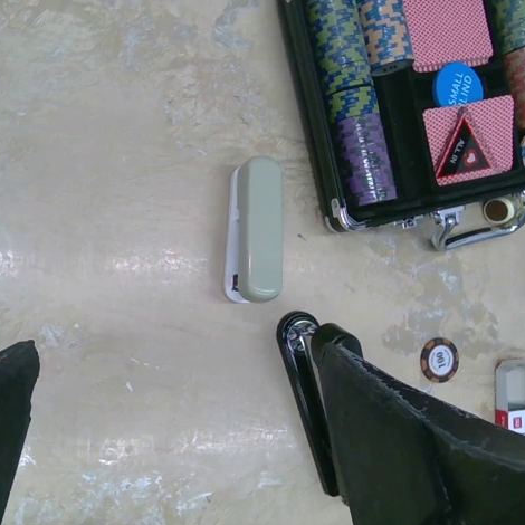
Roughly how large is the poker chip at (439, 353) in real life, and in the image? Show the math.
Physical size ≈ 3.9 cm
Edges: (439, 337), (439, 382)
Size in the image = 382 - 337 = 45 px
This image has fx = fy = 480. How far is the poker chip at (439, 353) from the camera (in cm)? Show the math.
Depth = focal length · physical size / size in the image = 480 · 3.9 / 45 = 41.6 cm
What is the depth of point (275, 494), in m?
0.38
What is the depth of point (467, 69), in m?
0.41
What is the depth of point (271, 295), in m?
0.33
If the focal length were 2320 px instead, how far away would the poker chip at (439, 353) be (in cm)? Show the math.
Depth = focal length · physical size / size in the image = 2320 · 3.9 / 45 = 201.1 cm
